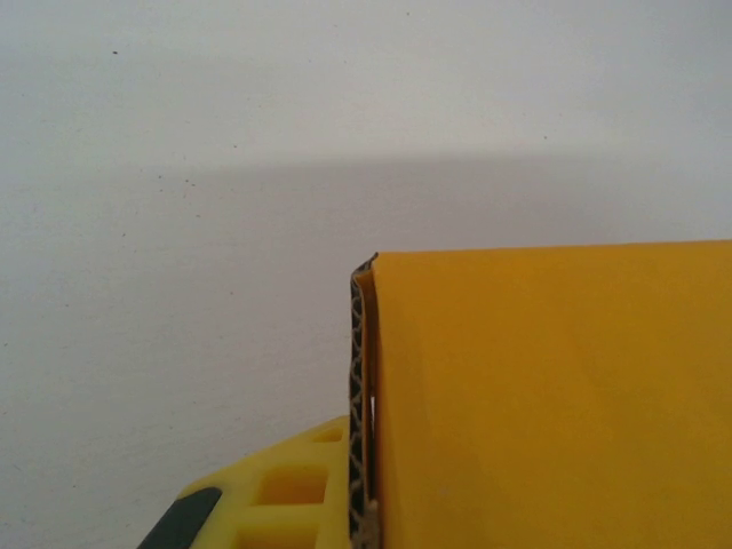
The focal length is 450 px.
Tell me the distance between the camera and the point at (x=261, y=217). [cm]
Roughly 18.3 cm.
Guess how far the point at (x=302, y=458) is from the lens. [cm]
Roughly 7.3 cm.
Which is closer: the point at (x=597, y=190), the point at (x=219, y=378)?
The point at (x=219, y=378).
So is the point at (x=275, y=442) further from the camera than 10 cm, would you say? Answer yes or no.
Yes.
How far into the scene is the point at (x=305, y=193), counting from the camera (cm)?
Roughly 19.5 cm.
Along the viewing direction, how far away is the point at (x=170, y=213) (cm)?
Roughly 17.1 cm.
how far apart the point at (x=261, y=217) and the point at (x=219, y=378)
[cm]
Roughly 6.6 cm.
